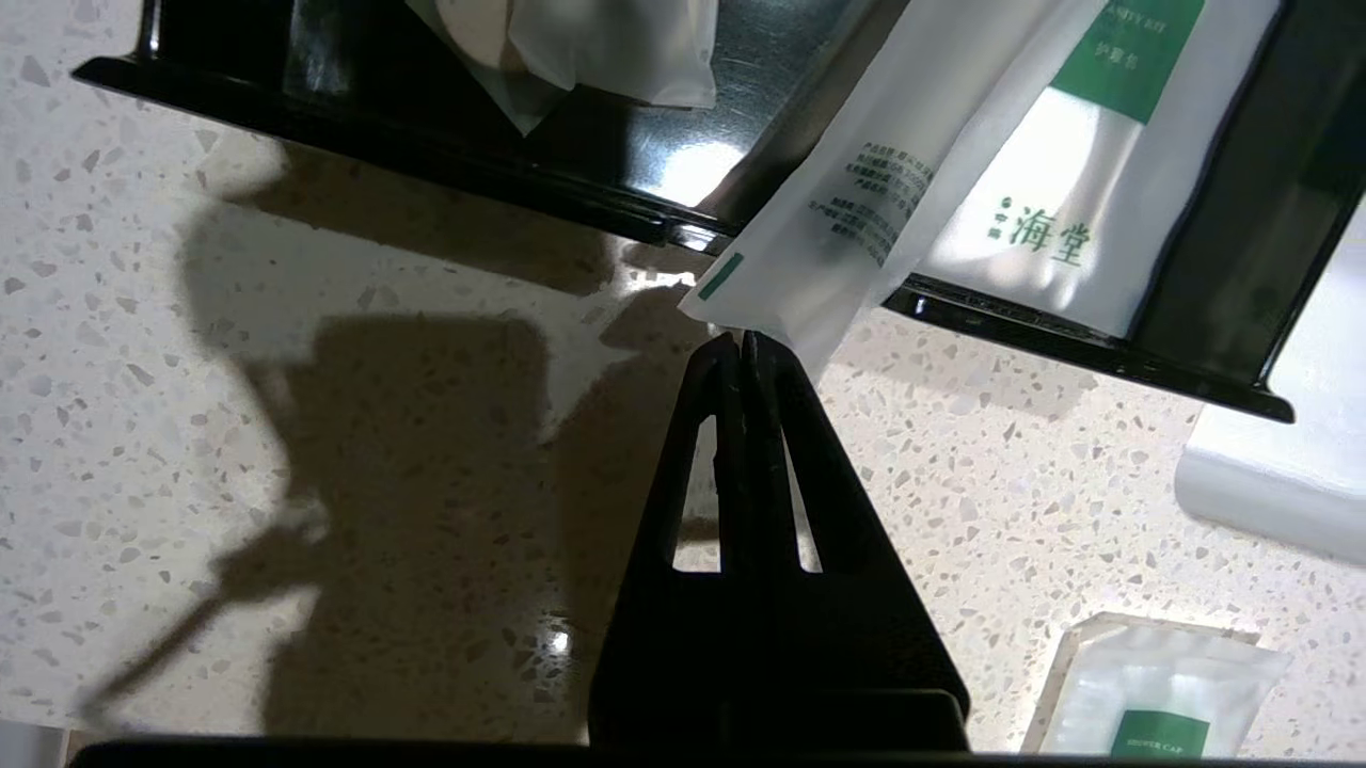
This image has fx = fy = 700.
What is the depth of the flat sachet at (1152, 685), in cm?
21.8
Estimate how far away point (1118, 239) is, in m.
0.158
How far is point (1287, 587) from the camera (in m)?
0.213
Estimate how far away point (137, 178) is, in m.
0.144
